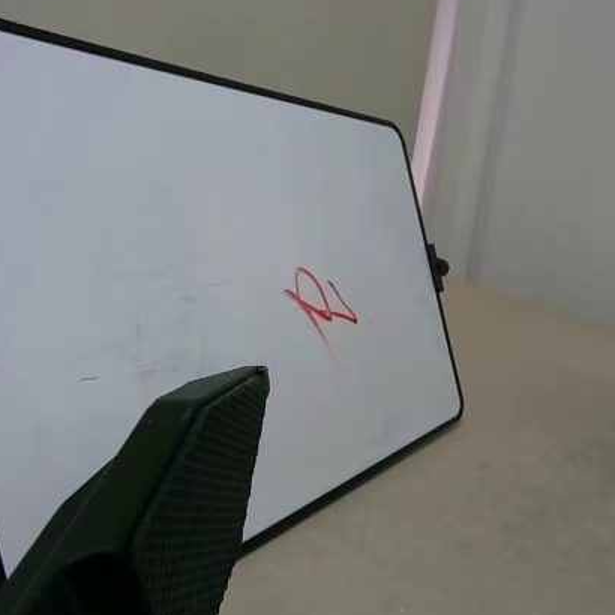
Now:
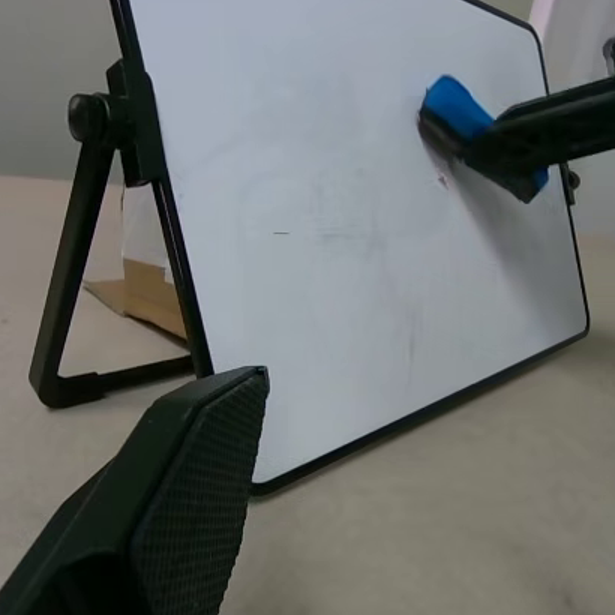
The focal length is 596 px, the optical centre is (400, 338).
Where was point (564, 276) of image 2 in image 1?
[434, 364]
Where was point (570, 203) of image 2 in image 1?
[439, 290]
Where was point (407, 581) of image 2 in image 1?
out of view
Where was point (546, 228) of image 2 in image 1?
[412, 319]
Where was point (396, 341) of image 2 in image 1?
hidden
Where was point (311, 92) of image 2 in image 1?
[126, 227]
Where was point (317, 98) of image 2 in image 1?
[133, 232]
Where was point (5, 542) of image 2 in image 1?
out of view
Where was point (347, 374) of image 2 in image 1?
hidden
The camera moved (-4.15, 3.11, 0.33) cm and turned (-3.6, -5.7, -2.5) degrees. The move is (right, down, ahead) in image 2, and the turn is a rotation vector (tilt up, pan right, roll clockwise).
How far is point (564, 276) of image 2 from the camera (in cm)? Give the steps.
In image 1: (434, 364)
Lens distortion: small
Without the rotation = (434, 364) rotated by (3.6, 5.7, 2.5) degrees = (494, 329)
Shift in x = 494 - 564 = -70 px
Pixels from centre = 494 - 400 = 94 px
Depth = (focal length × move right - pixels from centre × move ahead) / shift = (596 × (-4.15) - 94 × 0.33) / (-70) = (-2473.4 - 31.02) / (-70) = -2504.42 / (-70) = 35.8 cm
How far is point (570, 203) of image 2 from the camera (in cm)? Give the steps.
In image 1: (439, 290)
Lens distortion: small
Without the rotation = (439, 290) rotated by (3.6, 5.7, 2.5) degrees = (503, 254)
Shift in x = 503 - 570 = -67 px
Pixels from centre = 503 - 400 = 103 px
Depth = (focal length × move right - pixels from centre × move ahead) / shift = (596 × (-4.15) - 103 × 0.33) / (-67) = (-2473.4 - 33.99) / (-67) = -2507.39 / (-67) = 37.4 cm
